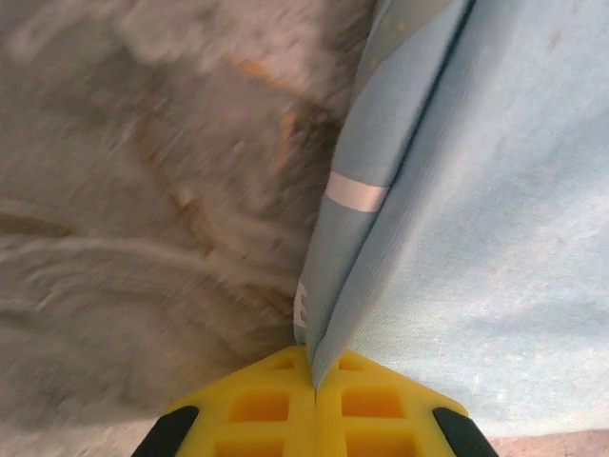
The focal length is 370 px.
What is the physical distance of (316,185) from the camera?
7.6 cm

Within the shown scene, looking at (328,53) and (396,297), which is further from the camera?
(396,297)

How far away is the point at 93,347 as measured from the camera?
0.230 feet

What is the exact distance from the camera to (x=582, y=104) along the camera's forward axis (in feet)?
0.27

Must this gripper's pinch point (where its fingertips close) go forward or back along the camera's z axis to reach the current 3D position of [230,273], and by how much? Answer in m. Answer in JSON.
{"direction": "back", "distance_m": 0.017}

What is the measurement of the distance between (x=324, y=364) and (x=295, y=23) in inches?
2.51

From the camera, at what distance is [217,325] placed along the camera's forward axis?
0.08 metres

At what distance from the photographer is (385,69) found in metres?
0.06

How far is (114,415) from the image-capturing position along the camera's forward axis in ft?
0.26

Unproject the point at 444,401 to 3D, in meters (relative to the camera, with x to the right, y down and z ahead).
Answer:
(0.024, 0.030, 0.065)

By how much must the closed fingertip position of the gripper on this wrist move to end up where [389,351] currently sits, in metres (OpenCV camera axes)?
(0.020, -0.002, 0.007)

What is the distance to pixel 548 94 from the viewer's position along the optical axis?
80mm

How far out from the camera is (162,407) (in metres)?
0.08

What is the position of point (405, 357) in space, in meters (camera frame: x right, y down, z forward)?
(0.027, 0.036, 0.103)

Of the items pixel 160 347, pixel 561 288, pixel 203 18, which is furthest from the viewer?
pixel 561 288

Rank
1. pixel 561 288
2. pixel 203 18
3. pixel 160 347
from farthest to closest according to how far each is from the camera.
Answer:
1. pixel 561 288
2. pixel 160 347
3. pixel 203 18

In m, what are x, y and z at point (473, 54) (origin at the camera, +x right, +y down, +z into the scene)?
(0.028, -0.030, 0.063)

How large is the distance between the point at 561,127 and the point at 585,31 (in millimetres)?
19

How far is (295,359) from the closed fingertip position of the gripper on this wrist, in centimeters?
1.3

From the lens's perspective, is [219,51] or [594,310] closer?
[219,51]

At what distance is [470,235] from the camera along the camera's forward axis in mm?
91

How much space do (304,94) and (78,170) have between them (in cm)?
3.9

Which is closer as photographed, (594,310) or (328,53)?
(328,53)

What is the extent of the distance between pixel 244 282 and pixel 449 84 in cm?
5.4

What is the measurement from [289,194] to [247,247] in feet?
0.04

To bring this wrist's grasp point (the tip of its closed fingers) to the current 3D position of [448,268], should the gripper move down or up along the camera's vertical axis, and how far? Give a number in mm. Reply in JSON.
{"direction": "up", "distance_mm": 25}
